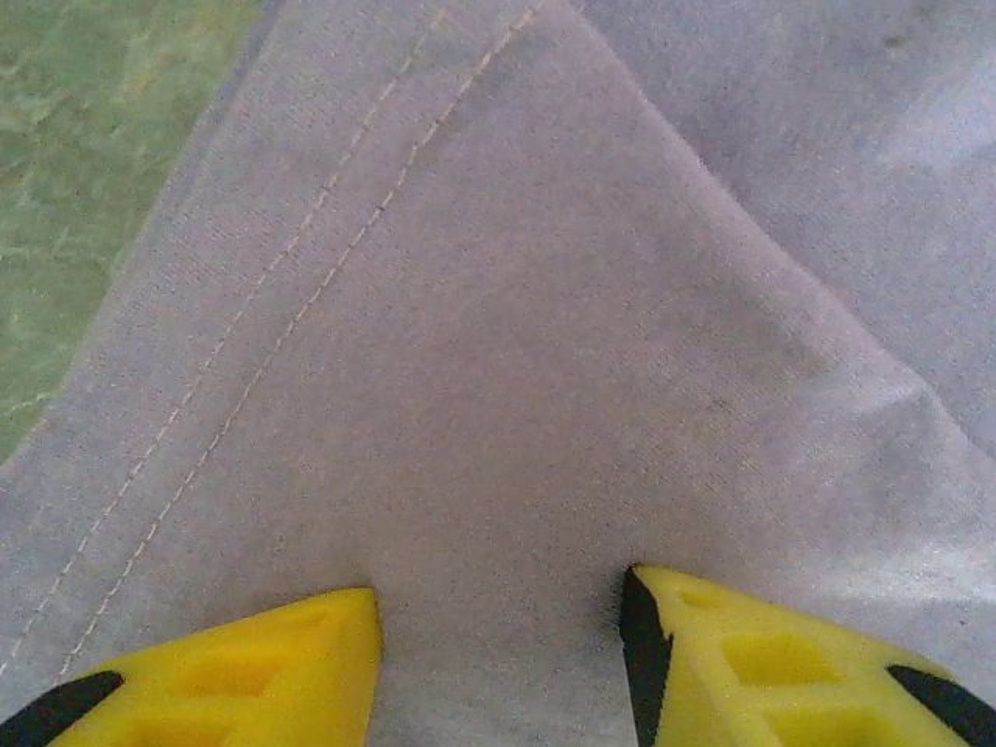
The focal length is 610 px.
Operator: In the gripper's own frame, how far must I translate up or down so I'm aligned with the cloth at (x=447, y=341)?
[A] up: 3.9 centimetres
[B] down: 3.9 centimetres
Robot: [A] up: 3.9 centimetres
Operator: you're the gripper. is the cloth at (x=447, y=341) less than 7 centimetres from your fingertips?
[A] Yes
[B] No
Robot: [A] Yes
